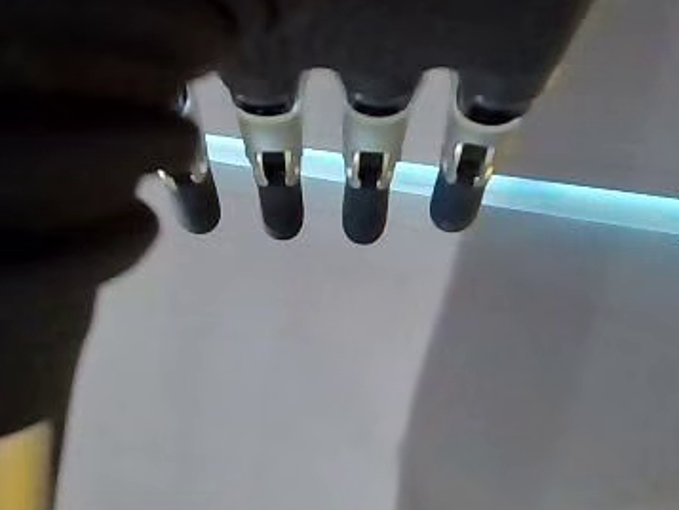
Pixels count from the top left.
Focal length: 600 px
Q1. what is distance between the point at (552, 252) and the point at (145, 444)
Give it in millimetres. Number only.
A1. 532

Q2. what is distance between the point at (147, 235) and the point at (645, 303)
Give it in millimetres. Number only.
A2. 598

Q3. what is distance between the point at (137, 250) and the point at (124, 271)
Give it in millimetres. Number only.
A3. 3

Q4. Which of these two is further from the camera: the point at (137, 250), the point at (145, 444)?
A4. point at (145, 444)

Q5. In terms of distance to the camera, which is greater: the point at (552, 252) or the point at (124, 271)?
A5. point at (552, 252)

Q6. Give me the range from the camera to the point at (255, 360). Give it in millimetres. Number only.
A6. 694

